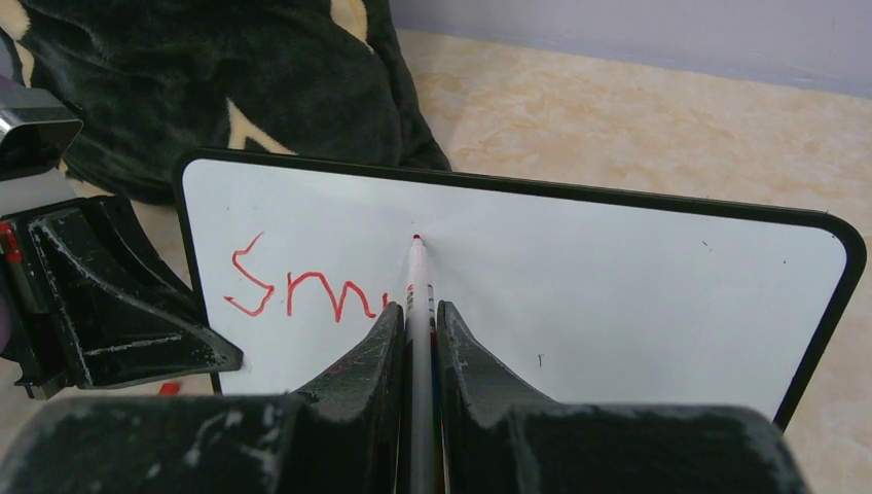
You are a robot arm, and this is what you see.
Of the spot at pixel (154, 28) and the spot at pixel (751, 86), the spot at pixel (154, 28) is higher.
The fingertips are 20.1cm off the tabletop.
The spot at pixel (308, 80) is 12.0cm above the tabletop.
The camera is 34.0cm above the tabletop.
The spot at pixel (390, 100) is 7.4cm above the tabletop.
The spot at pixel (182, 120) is 12.3cm above the tabletop.
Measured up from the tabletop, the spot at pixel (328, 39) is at 13.3cm.
